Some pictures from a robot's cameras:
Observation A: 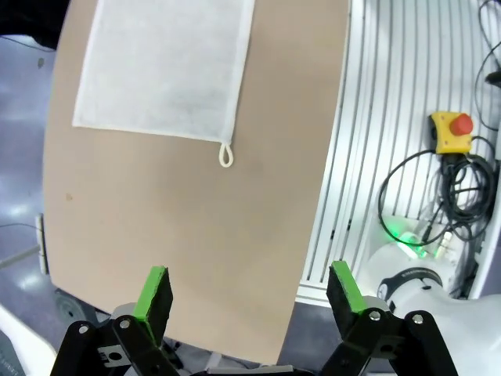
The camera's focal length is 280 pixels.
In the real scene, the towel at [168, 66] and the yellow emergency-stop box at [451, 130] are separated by 52cm, point to point.
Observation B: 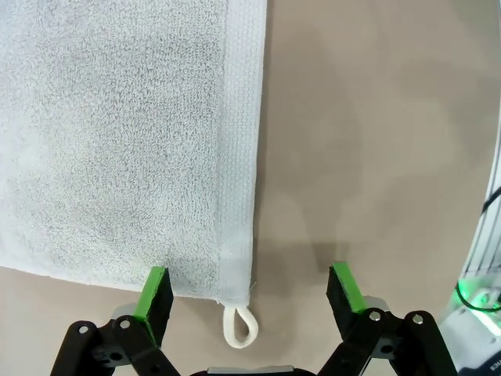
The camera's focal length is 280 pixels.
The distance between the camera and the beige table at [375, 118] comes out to 12cm.
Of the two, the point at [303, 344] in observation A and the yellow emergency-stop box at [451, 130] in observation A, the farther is the point at [303, 344] in observation A.
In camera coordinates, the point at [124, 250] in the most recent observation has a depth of 15cm.
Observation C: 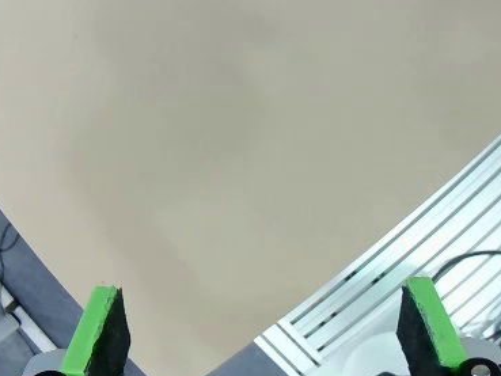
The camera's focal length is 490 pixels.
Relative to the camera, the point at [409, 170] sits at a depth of 51cm.
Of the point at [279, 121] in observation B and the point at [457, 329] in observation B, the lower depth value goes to the point at [279, 121] in observation B.
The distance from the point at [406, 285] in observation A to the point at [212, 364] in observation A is 138cm.
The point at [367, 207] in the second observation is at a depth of 14cm.
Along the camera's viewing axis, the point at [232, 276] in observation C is 55cm out.
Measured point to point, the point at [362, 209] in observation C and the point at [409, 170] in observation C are 7cm apart.
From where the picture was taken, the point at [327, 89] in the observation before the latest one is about 12cm away.
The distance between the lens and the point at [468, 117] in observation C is 49cm.
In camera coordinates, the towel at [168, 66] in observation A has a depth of 44cm.
